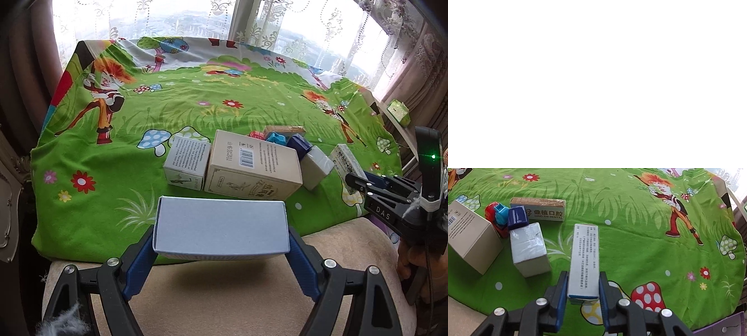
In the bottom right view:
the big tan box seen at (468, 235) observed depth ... 11.4 cm
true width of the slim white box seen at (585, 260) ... 2.3 cm
